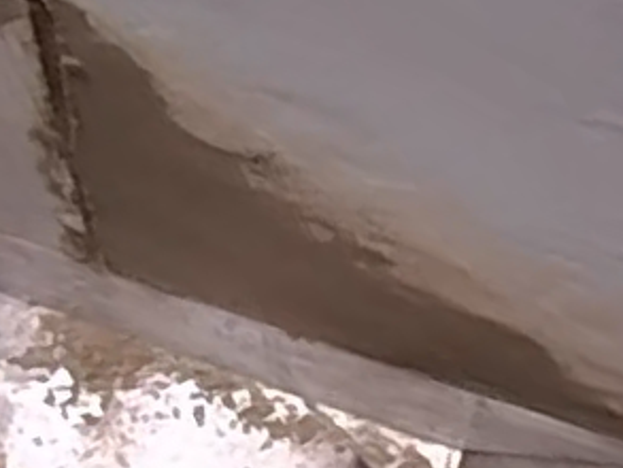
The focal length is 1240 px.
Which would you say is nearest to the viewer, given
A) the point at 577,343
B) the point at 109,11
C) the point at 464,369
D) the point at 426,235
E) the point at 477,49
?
the point at 477,49

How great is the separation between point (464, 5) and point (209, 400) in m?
0.338

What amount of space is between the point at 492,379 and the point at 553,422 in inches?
1.82

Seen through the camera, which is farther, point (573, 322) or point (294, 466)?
point (294, 466)

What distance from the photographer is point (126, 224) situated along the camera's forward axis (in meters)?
0.447

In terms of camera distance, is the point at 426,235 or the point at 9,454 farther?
the point at 9,454

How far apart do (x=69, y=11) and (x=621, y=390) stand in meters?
0.237

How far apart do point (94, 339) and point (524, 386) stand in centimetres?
21.0

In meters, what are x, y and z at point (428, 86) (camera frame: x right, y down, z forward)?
(0.027, -0.035, 0.298)

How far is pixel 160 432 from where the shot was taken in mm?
564

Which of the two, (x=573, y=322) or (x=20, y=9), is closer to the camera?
(x=20, y=9)

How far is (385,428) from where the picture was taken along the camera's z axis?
571 millimetres

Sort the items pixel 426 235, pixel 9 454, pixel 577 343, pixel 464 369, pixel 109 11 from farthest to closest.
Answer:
1. pixel 9 454
2. pixel 464 369
3. pixel 577 343
4. pixel 426 235
5. pixel 109 11

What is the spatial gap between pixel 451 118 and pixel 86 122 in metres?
0.122

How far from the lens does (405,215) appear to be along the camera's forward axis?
0.369 m

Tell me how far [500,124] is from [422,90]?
0.021 m

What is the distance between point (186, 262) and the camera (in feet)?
1.525

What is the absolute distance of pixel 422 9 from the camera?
0.271 m

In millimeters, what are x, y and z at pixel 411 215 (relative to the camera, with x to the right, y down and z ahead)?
(29, -5, 367)

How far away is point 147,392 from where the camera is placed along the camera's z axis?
57.0cm

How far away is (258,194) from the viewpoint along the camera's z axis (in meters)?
0.387

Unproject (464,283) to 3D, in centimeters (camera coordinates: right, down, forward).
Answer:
(4.9, 1.6, 39.9)

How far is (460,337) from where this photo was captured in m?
0.441
